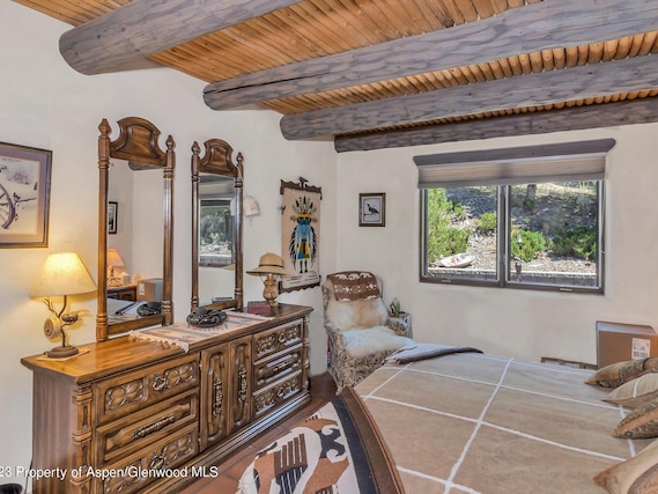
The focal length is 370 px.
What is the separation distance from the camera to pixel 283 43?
7.53 feet

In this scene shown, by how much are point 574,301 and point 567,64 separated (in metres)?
2.13

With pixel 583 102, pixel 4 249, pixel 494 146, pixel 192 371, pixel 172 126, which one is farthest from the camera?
pixel 494 146

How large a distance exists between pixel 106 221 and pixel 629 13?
2918 mm

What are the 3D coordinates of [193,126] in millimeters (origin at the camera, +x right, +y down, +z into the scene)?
(-1013, -903, 2798)

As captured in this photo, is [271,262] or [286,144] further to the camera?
[286,144]

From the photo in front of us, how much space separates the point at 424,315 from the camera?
4.12m

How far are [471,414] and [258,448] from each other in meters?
1.60

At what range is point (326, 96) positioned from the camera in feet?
10.5

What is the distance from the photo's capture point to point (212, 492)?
7.09ft

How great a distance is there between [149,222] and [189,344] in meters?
0.89

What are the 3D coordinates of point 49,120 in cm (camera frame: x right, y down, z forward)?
(-150, -68, 203)

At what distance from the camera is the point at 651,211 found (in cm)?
312

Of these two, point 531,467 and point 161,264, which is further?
point 161,264

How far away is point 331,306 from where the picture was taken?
3843mm

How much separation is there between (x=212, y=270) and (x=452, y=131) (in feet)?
9.06

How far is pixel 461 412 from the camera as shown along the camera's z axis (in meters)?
1.69

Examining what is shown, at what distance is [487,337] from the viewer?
3806 millimetres

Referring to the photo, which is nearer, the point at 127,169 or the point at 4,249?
the point at 4,249

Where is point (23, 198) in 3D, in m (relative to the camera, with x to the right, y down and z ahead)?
(-1.56, -0.25, 1.93)

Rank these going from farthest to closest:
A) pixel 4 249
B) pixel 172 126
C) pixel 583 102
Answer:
pixel 583 102
pixel 172 126
pixel 4 249

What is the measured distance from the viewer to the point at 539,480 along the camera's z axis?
1217mm

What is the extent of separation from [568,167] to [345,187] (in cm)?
236
